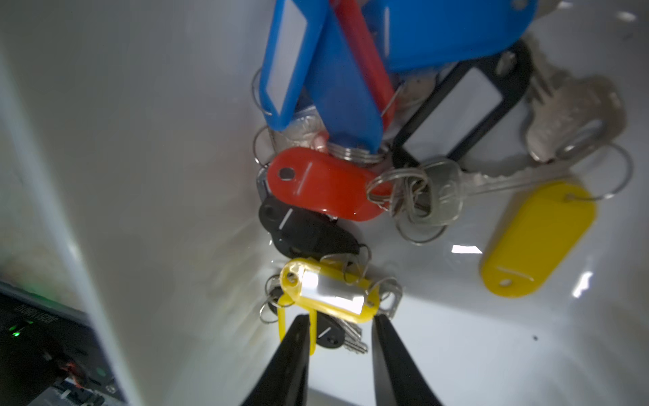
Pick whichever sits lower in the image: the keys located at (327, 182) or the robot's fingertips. the robot's fingertips
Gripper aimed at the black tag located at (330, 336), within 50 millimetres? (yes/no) yes
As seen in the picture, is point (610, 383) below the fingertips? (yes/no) yes
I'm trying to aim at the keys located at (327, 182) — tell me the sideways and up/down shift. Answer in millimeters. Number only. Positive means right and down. [-2, -57]
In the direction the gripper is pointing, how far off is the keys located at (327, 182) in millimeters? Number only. 10
